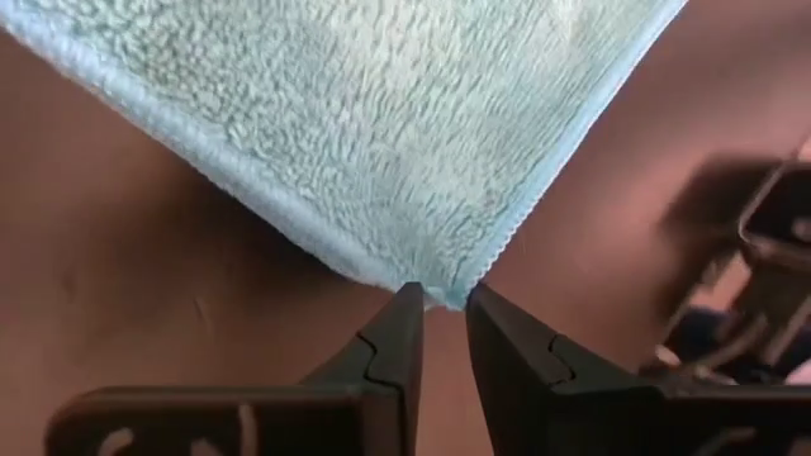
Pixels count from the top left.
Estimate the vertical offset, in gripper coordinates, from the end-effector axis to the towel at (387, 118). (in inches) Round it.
You'd move 2in up.

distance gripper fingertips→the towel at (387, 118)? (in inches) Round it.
My estimate: 2in.

